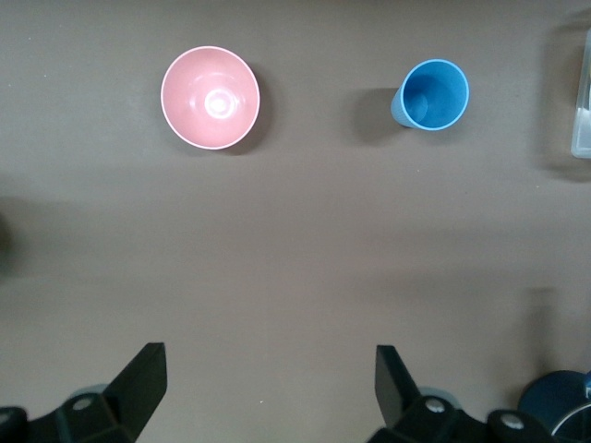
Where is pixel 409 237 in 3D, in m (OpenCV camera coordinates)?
(0.177, 0.023, 0.566)

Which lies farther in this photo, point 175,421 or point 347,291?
point 175,421

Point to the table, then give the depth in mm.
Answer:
[267, 364], 609 mm

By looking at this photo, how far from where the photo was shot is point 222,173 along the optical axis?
21.81 inches

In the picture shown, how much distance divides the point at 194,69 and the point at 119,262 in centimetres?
32.7

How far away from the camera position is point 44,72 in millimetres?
532

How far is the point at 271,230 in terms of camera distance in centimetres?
56.8

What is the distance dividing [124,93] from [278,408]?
0.576m

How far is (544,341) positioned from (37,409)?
88.9 cm

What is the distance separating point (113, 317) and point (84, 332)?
60 millimetres

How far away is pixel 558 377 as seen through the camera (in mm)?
576

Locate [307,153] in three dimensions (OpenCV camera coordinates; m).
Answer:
(0.014, -0.106, 0.546)

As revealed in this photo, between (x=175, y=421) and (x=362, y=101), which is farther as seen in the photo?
(x=175, y=421)

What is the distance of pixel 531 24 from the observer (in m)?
0.508

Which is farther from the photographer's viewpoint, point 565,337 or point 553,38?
point 565,337

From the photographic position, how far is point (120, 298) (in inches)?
23.35

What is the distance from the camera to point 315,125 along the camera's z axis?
53.9 cm

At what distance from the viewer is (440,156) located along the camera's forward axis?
0.543 meters
